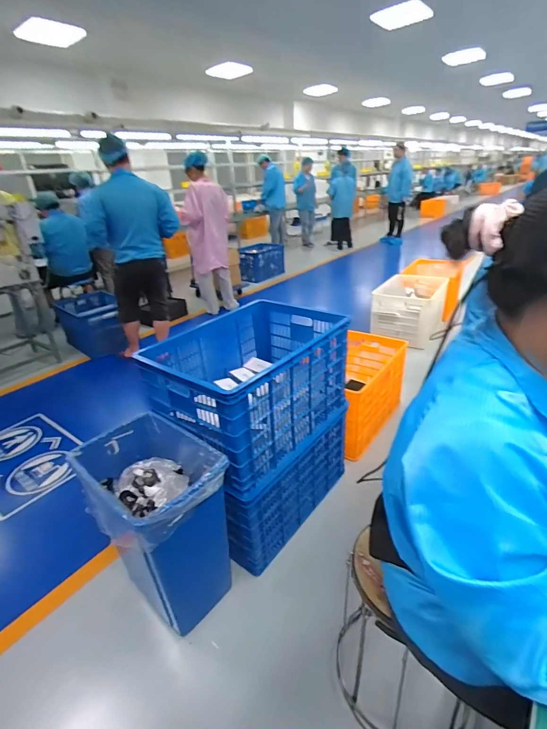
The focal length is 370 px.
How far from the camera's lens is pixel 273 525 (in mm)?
1303

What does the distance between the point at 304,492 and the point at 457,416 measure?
1106 millimetres

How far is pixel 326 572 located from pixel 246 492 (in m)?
0.541

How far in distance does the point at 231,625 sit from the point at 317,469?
608 mm

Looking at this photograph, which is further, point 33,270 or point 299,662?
point 33,270

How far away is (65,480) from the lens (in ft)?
5.797

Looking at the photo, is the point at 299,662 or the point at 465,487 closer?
the point at 465,487

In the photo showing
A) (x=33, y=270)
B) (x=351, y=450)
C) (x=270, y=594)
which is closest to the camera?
(x=270, y=594)

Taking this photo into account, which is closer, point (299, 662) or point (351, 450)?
point (299, 662)

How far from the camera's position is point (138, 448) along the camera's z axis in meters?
1.234

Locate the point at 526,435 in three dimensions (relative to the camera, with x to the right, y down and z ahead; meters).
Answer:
(0.283, 0.079, 0.409)

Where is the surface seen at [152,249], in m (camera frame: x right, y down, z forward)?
(-0.829, -0.787, 2.506)

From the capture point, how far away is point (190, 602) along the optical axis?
3.714 feet

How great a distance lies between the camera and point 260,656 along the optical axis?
1209 millimetres

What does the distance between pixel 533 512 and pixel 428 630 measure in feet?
1.137

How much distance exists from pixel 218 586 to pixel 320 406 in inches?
27.43

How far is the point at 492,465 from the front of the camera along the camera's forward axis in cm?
40.1

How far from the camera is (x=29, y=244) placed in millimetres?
2175

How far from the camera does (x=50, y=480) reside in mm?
1787

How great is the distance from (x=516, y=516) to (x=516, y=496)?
0.021 meters

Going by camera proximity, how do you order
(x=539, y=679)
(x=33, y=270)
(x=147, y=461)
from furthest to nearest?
1. (x=33, y=270)
2. (x=147, y=461)
3. (x=539, y=679)

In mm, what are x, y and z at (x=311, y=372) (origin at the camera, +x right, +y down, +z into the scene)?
(135, 29, 1281)

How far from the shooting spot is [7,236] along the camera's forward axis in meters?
2.082
